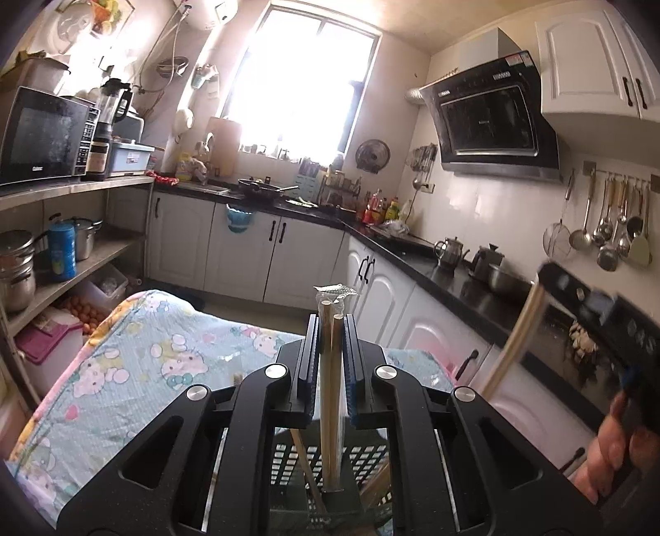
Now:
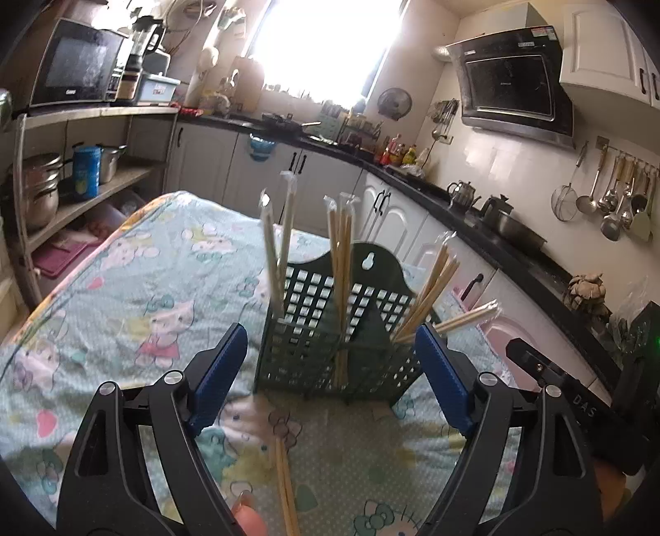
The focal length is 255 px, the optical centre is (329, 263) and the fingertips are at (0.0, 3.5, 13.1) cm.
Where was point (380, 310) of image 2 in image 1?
[353, 463]
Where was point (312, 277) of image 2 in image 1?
[277, 447]
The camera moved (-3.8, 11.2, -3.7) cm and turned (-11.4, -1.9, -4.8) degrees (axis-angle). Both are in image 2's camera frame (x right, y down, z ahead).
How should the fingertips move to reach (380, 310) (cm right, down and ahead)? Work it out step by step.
Same point in image 1: (353, 463)
Lens distortion: too large to triangulate
Estimated depth: about 28.7 cm
Right of the camera: about 5.9 cm
Down from the camera: about 5.4 cm
From the fingertips = (right, down, depth) - fingertips = (5.9, 5.4, 28.7) - (0.0, 3.5, 13.1) = (5.9, 1.9, 15.6) cm
Is that point where the fingertips would close? no
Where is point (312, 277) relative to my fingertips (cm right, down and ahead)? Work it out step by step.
Same point in image 1: (277, 447)
Lens distortion: too large to triangulate
Estimated depth: about 26.7 cm
Right of the camera = (x - centre x) * depth / focal length = (312 - 329) * 26.7 / 255 = -1.8 cm
Down from the camera = (y - centre y) * depth / focal length = (277 - 263) * 26.7 / 255 = 1.5 cm
From the fingertips = (right, down, depth) - fingertips = (-1.8, 1.5, 26.7) - (0.0, 3.5, 13.1) = (-1.8, -2.0, 13.6) cm
Is that point where the fingertips would close? no
